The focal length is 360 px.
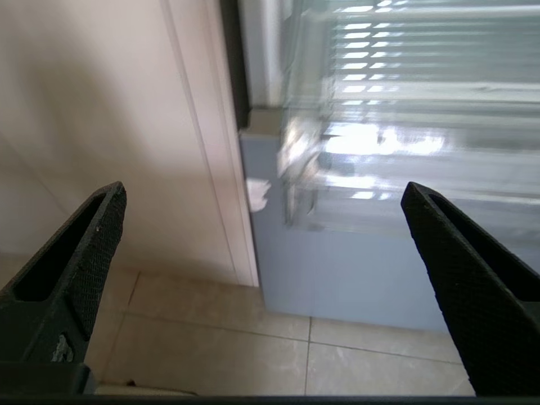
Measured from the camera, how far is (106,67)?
0.577m

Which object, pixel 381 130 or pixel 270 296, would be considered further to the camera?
pixel 270 296

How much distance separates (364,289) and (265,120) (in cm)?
56.4

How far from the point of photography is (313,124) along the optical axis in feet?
1.808

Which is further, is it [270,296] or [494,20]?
[270,296]

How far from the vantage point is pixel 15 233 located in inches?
42.49

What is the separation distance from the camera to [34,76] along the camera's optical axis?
598 mm

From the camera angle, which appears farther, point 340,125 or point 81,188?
point 81,188

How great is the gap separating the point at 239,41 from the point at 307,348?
871 mm

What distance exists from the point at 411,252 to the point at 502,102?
335mm

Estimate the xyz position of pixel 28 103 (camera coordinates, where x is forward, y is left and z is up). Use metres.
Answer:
(0.649, 0.456, 0.187)

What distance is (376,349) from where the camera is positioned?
1.067 metres

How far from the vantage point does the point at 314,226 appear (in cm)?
73.2

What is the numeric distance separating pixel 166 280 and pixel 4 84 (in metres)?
0.779

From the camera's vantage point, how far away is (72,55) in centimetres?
56.2

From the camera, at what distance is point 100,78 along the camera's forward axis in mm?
593

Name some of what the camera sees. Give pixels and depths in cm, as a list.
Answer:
- tiled floor [212,342]: 109.8 cm

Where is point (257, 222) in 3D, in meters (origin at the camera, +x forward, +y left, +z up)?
(0.741, 0.028, -0.041)
